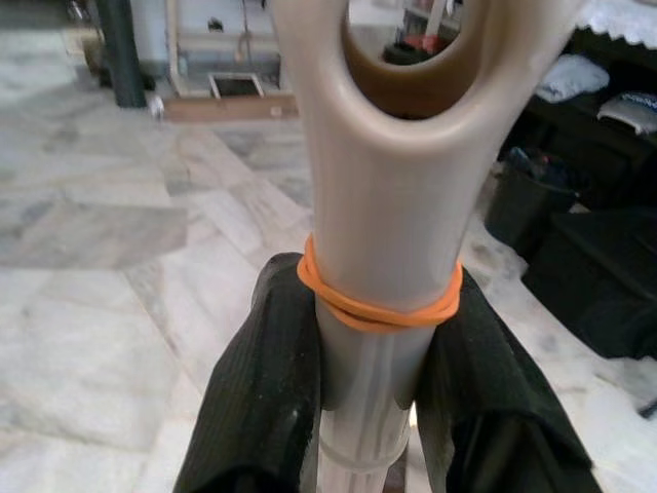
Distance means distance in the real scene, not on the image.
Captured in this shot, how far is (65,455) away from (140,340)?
0.862 feet

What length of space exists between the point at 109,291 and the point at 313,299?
1.140 metres

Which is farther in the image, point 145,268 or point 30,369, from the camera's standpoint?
point 145,268

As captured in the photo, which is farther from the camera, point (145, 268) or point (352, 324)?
point (145, 268)

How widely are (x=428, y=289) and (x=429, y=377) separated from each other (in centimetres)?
2.2

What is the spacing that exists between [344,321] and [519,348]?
3.0 centimetres

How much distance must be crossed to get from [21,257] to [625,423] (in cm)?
157.8

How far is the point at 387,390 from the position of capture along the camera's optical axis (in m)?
0.075

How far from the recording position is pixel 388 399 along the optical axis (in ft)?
0.254

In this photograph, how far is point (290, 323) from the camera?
6.6cm

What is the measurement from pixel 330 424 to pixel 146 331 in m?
1.011

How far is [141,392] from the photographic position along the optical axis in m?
0.874

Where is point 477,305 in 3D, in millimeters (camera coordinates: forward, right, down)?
(75, 26, 11)

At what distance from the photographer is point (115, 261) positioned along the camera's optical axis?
3.747 feet

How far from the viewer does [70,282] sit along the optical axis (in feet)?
3.478

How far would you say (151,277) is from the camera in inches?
43.98

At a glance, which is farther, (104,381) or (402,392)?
(104,381)

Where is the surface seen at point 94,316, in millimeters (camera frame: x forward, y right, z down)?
(996, -563, 170)

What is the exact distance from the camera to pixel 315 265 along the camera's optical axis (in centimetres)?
6.3

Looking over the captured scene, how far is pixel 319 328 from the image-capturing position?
0.228 ft

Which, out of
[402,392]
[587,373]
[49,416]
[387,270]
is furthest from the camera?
[587,373]

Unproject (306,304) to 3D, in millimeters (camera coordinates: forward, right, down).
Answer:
(71, -4, 10)

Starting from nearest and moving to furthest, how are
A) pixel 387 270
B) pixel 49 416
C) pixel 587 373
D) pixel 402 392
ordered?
pixel 387 270 < pixel 402 392 < pixel 49 416 < pixel 587 373
